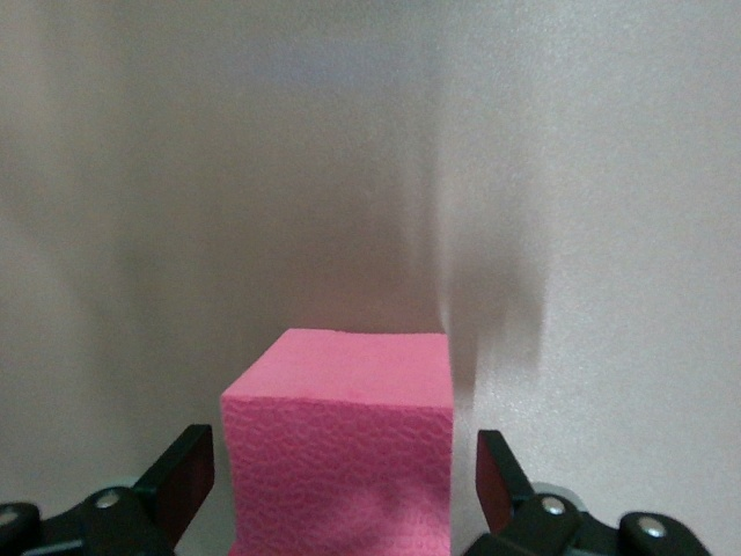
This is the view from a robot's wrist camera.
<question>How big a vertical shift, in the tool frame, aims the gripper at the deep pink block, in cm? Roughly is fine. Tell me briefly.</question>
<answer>Target offset 3cm up.</answer>
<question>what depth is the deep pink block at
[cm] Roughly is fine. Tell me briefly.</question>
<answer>About 11cm.</answer>
